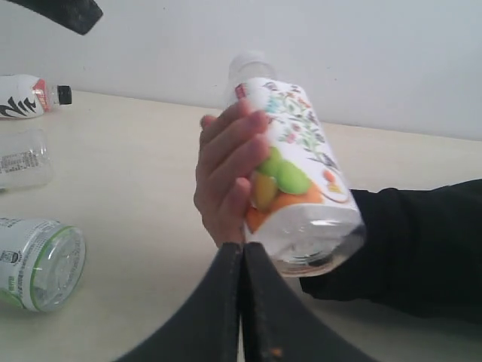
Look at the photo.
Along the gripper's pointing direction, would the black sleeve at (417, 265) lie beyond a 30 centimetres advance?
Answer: no
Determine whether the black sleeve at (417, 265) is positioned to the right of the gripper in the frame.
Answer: yes
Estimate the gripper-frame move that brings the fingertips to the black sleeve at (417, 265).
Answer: right: 12.9 centimetres, down: 8.9 centimetres, forward: 12.7 centimetres
